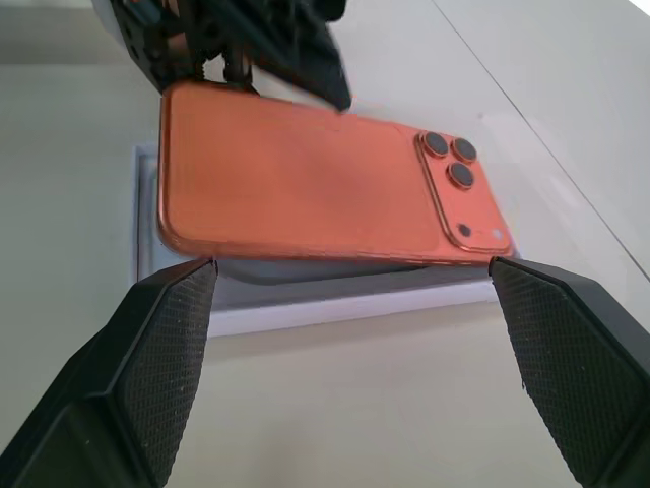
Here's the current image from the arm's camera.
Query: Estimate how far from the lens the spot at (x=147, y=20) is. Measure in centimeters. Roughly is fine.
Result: 15 centimeters
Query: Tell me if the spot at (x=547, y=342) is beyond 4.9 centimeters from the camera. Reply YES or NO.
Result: YES
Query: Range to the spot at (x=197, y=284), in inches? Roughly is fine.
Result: 3 inches
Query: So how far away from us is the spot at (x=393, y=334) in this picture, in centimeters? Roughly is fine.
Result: 18 centimeters
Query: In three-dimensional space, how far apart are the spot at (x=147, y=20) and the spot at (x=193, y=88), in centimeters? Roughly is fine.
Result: 3 centimeters
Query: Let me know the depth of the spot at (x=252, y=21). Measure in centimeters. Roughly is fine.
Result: 12 centimeters
